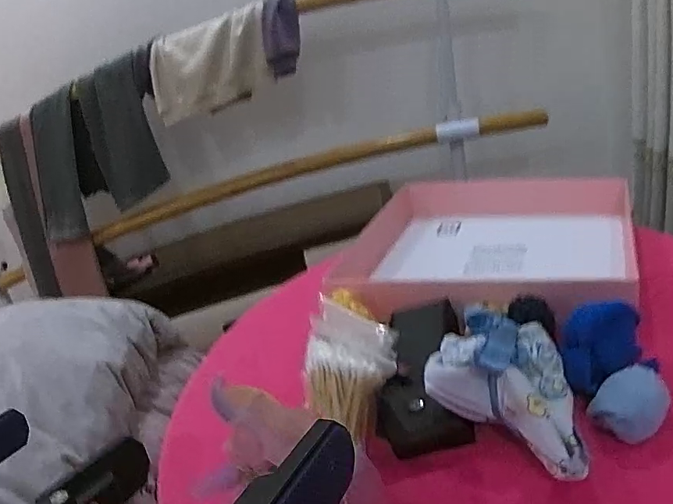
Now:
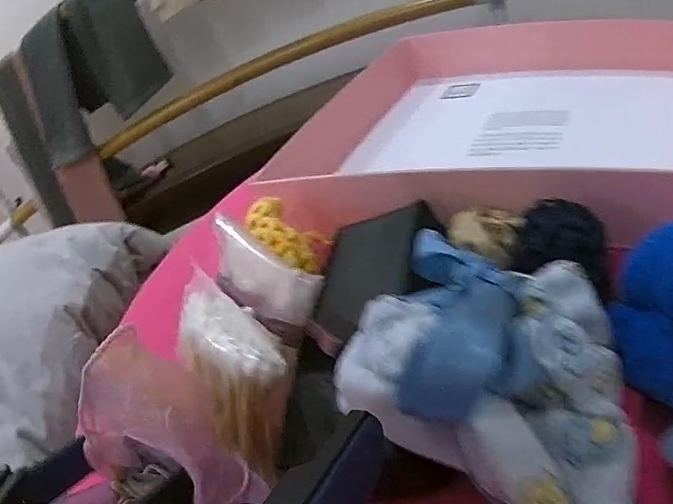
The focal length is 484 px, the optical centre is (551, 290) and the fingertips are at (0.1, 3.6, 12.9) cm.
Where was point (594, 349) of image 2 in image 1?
[552, 353]
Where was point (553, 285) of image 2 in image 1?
[531, 330]
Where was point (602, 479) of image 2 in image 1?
[560, 405]
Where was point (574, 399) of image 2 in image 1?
[544, 372]
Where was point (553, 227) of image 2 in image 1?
[526, 308]
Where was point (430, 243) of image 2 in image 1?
[469, 310]
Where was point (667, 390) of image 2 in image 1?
[587, 384]
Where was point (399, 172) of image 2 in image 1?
[419, 280]
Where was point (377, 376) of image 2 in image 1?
[453, 365]
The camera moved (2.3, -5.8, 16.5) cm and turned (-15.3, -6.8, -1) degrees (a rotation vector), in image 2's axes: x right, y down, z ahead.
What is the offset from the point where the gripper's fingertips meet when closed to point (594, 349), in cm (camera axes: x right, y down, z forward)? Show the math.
In image 1: (552, 353)
Lens distortion: small
Corrected for the turn = (552, 353) rotated by (15.3, 6.8, 1) degrees = (610, 223)
Parallax in y = 223 - 349 = -126 px
Pixels from centre = 223 - 290 = -67 px
Depth = (focal length × move down - pixels from centre × move ahead) / parallax = (484 × (-5.8) - (-67) × 16.5) / (-126) = (-2807.2 - (-1105.5)) / (-126) = -1701.7 / (-126) = 13.5 cm
Right of the camera = (x - centre x) × depth / focal length = (594 - 551) × 13.5 / 484 = 1.2 cm
Down from the camera = (y - centre y) × depth / focal length = (349 - 290) × 13.5 / 484 = 1.6 cm
Offset = (right, down, depth) - fingertips = (1.2, 1.6, 13.5) - (0.1, 3.6, 12.9) = (1.1, -2.0, 0.6) cm
If I closed now, would that point be between the fingertips? maybe
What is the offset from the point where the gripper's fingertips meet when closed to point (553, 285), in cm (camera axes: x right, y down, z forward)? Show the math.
In image 1: (531, 330)
Lens distortion: small
Corrected for the turn = (531, 330) rotated by (15.3, 6.8, 1) degrees = (589, 200)
Parallax in y = 200 - 285 = -85 px
Pixels from centre = 200 - 290 = -90 px
Depth = (focal length × move down - pixels from centre × move ahead) / parallax = (484 × (-5.8) - (-90) × 16.5) / (-85) = (-2807.2 - (-1485)) / (-85) = -1322.2 / (-85) = 15.6 cm
Right of the camera = (x - centre x) × depth / focal length = (553 - 551) × 15.6 / 484 = 0.1 cm
Down from the camera = (y - centre y) × depth / focal length = (285 - 290) × 15.6 / 484 = -0.2 cm
Offset = (right, down, depth) - fingertips = (0.1, -0.2, 15.6) - (0.1, 3.6, 12.9) = (0.0, -3.8, 2.7) cm
If I closed now, would that point be between the fingertips? no
